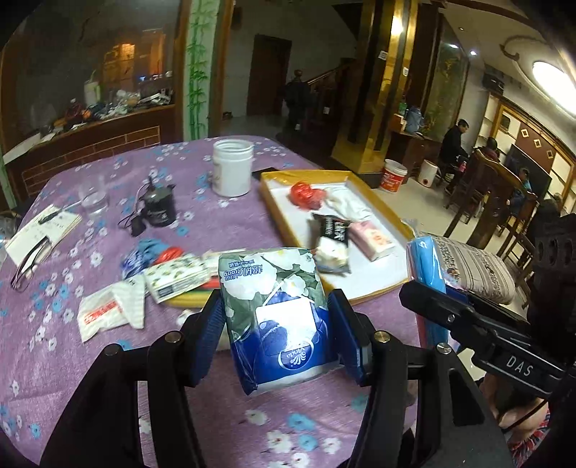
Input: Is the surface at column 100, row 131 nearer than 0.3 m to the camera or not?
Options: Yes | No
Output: No
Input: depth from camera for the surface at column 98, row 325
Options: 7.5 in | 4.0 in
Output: 7.5 in
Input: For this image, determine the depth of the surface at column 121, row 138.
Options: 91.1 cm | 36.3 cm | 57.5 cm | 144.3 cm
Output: 91.1 cm
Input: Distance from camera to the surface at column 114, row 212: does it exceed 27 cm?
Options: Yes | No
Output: Yes
